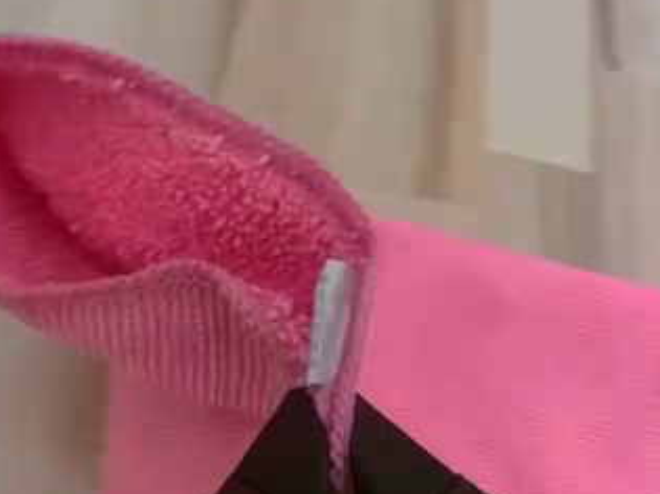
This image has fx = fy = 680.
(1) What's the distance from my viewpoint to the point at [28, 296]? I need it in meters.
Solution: 0.121 meters
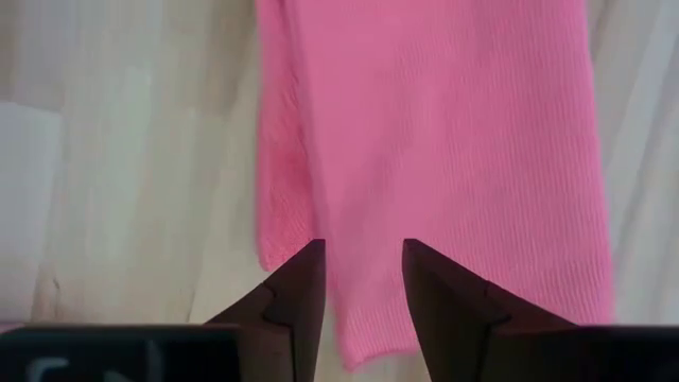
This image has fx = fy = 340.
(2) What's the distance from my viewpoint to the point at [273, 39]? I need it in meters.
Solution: 0.169 meters
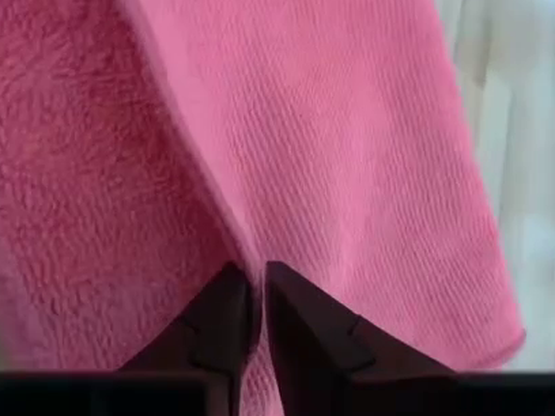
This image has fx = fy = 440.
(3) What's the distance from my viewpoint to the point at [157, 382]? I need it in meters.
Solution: 0.034 meters
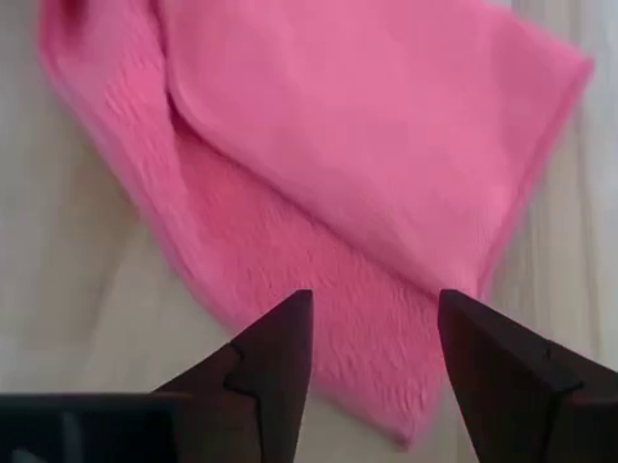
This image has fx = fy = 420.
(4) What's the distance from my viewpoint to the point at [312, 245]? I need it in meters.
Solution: 0.136 meters
